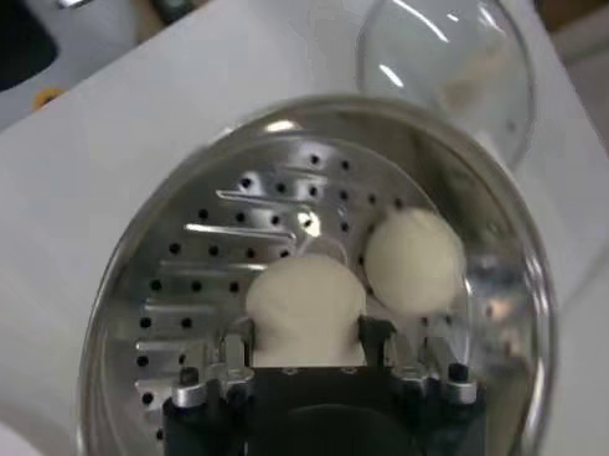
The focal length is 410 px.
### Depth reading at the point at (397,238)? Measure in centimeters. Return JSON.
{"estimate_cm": 28.8}

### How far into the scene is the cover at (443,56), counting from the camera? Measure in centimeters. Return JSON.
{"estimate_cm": 53.7}

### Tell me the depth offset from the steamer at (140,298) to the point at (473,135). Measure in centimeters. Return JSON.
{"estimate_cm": 31.2}

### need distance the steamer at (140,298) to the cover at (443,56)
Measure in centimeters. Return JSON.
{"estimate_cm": 48.5}

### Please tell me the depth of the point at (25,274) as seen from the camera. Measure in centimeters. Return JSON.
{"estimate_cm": 34.1}

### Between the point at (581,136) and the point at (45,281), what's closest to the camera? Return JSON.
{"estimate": "point at (45,281)"}

